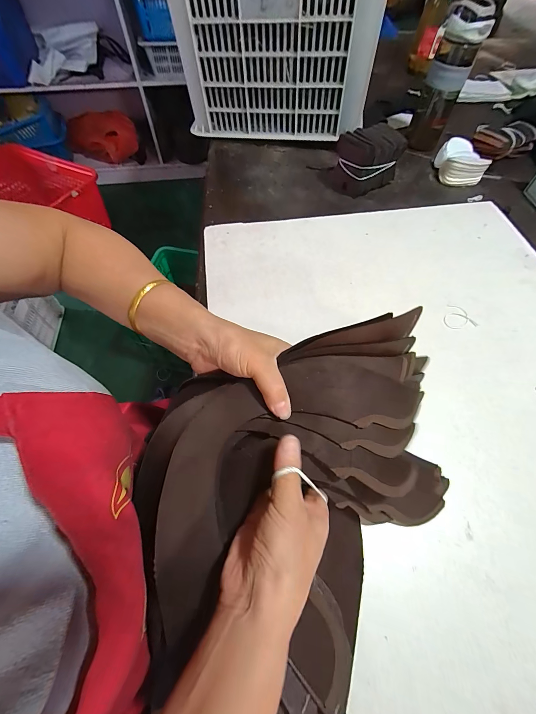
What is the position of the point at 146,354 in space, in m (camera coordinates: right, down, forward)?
(-0.470, -0.011, 1.122)

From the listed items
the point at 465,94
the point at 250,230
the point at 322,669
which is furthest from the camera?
the point at 465,94

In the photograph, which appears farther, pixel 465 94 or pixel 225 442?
pixel 465 94

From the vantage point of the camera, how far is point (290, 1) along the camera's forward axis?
0.507 m

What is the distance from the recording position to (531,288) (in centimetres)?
48.2

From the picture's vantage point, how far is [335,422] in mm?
253

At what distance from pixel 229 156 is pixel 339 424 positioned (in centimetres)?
71.5

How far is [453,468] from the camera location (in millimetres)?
333

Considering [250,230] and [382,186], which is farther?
[382,186]

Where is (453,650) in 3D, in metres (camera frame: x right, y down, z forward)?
(0.162, 0.258, 0.254)

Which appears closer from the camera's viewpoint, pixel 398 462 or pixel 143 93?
pixel 398 462

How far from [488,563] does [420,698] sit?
131 mm

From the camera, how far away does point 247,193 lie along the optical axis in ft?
1.986

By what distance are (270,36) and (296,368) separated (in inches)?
27.23

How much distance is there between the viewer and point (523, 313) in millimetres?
453

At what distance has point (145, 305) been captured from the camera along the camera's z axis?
28.5 centimetres

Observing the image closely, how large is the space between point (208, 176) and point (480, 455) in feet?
2.302

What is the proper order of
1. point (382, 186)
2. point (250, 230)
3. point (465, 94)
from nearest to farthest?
point (250, 230)
point (382, 186)
point (465, 94)

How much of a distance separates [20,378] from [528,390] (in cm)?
54.3

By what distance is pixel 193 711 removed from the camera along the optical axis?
16.2cm

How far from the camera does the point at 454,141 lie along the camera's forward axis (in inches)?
25.71

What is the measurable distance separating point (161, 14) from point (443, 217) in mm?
1728

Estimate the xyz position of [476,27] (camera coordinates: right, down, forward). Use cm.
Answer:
(39.1, -61.6, 54.2)
